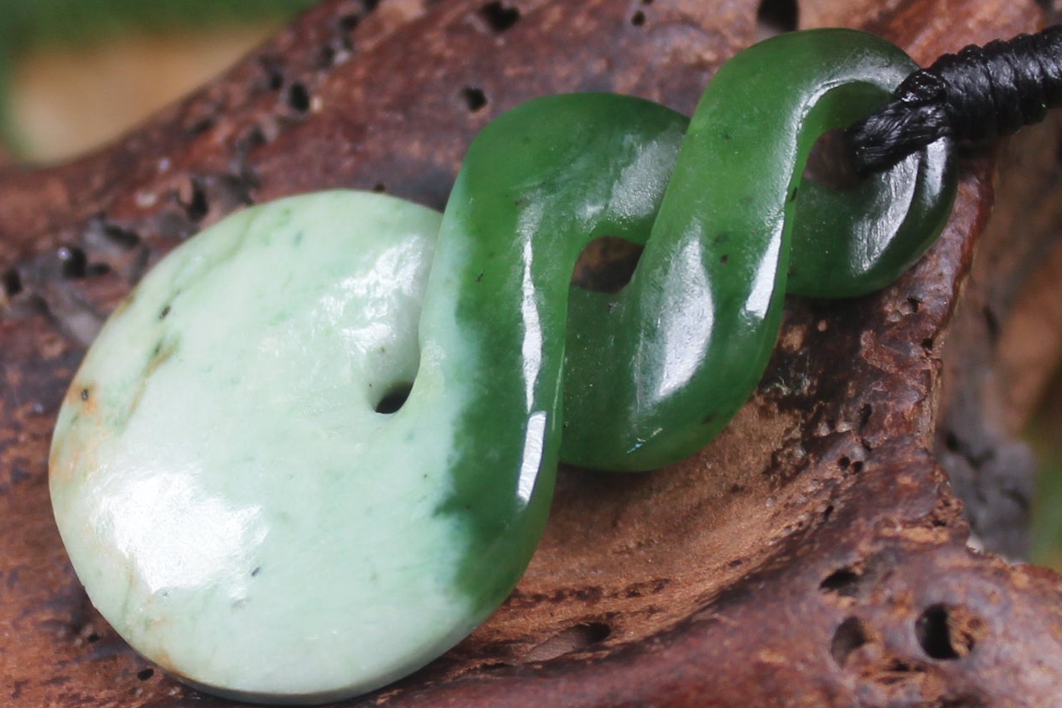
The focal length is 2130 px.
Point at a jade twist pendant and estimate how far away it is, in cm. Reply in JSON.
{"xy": [488, 356], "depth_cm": 9.9}
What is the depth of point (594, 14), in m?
0.12
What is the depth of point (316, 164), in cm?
11.9
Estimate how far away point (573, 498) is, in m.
0.11
